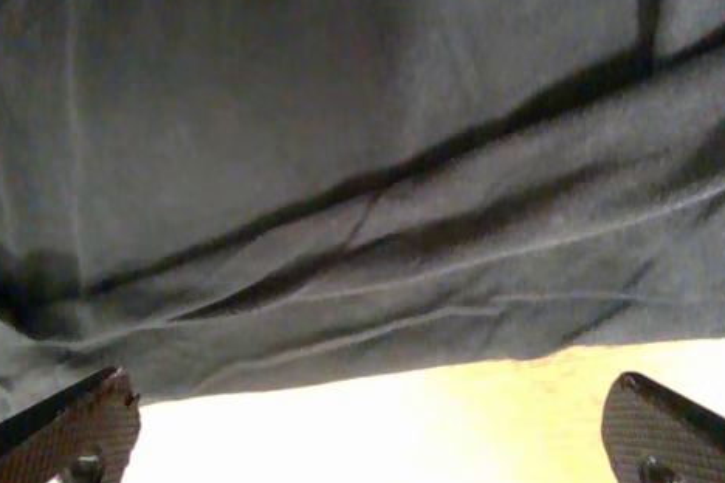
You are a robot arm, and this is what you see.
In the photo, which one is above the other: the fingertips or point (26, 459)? The fingertips appear above point (26, 459) in the photo.
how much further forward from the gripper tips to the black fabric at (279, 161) Looks like 14.0 cm.
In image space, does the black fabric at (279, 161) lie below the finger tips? No.
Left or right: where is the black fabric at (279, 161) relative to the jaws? Left, as far as I can tell.
